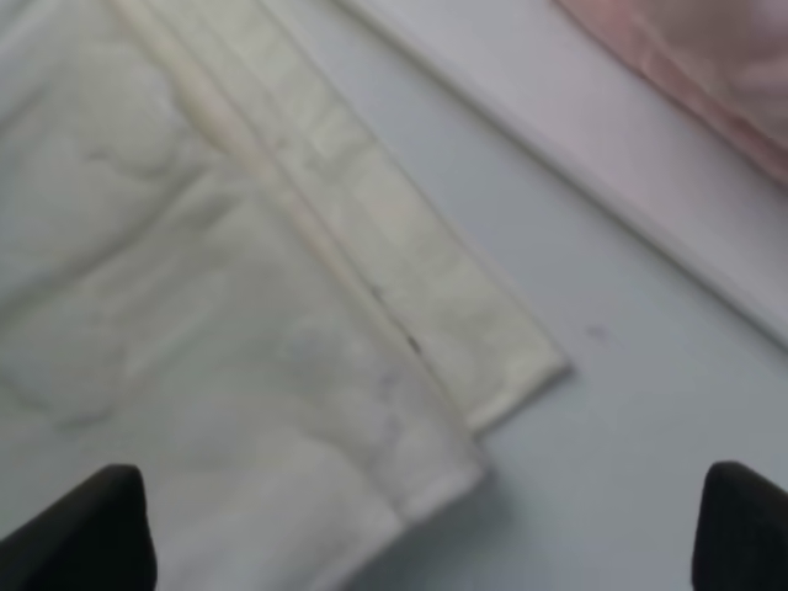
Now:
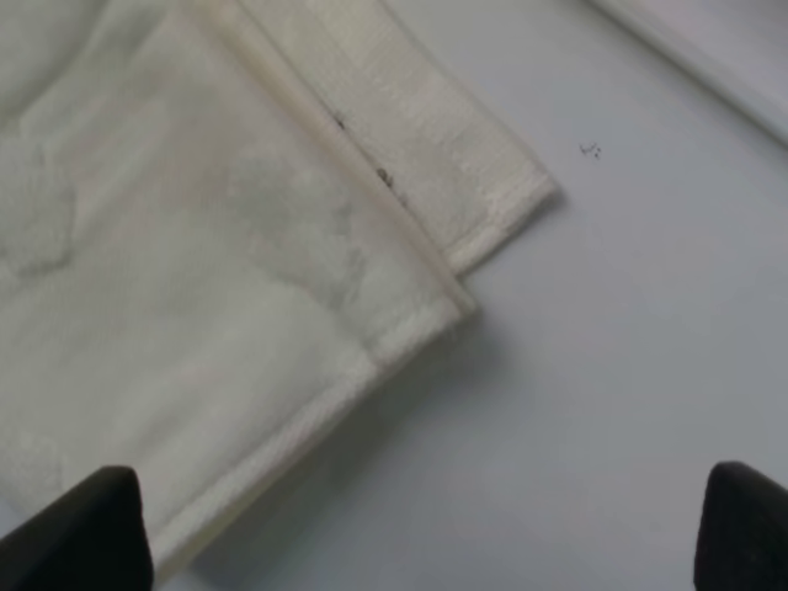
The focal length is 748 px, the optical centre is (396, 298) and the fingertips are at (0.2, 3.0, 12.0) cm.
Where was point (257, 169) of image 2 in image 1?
[309, 338]
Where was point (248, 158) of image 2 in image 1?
[299, 327]
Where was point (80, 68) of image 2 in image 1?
[151, 238]
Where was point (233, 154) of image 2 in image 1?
[286, 323]
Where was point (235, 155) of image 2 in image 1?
[288, 324]
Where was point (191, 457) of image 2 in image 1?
out of view
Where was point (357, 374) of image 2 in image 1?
[384, 532]
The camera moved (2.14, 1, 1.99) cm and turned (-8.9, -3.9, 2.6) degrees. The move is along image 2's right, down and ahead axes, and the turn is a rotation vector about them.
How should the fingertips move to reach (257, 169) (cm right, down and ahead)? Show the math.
In image 1: (309, 338)
Lens distortion: small
Without the rotation = (309, 338) rotated by (8.9, 3.9, -2.6) degrees = (359, 224)
Disparity in x = 359 − 257 = 102 px
Pixels from centre = 359 − 396 = -37 px
Depth = (focal length × move right − pixels from centre × move ahead) / disparity = (748 × 2.14 − (-37) × 1.99) / 102 = (1600.72 − (-73.63)) / 102 = 1674.35 / 102 = 16.4 cm
Right of the camera = (x − centre x) × depth / focal length = (257 − 396) × 16.4 / 748 = -3.0 cm
Down from the camera = (y − centre y) × depth / focal length = (169 − 298) × 16.4 / 748 = -2.8 cm
From the fingertips = (right, down, depth) − fingertips = (-3.0, -2.8, 16.4) − (0.2, 3.0, 12.0) = (-3.2, -5.8, 4.4) cm
Between the fingers? no
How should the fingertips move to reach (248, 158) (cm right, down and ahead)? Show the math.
In image 1: (299, 327)
Lens distortion: small
Without the rotation = (299, 327) rotated by (8.9, 3.9, -2.6) degrees = (349, 214)
Disparity in x = 349 − 248 = 101 px
Pixels from centre = 349 − 396 = -47 px
Depth = (focal length × move right − pixels from centre × move ahead) / disparity = (748 × 2.14 − (-47) × 1.99) / 101 = (1600.72 − (-93.53)) / 101 = 1694.25 / 101 = 16.8 cm
Right of the camera = (x − centre x) × depth / focal length = (248 − 396) × 16.8 / 748 = -3.3 cm
Down from the camera = (y − centre y) × depth / focal length = (158 − 298) × 16.8 / 748 = -3.1 cm
From the fingertips = (right, down, depth) − fingertips = (-3.3, -3.1, 16.8) − (0.2, 3.0, 12.0) = (-3.5, -6.1, 4.8) cm
Between the fingers? no
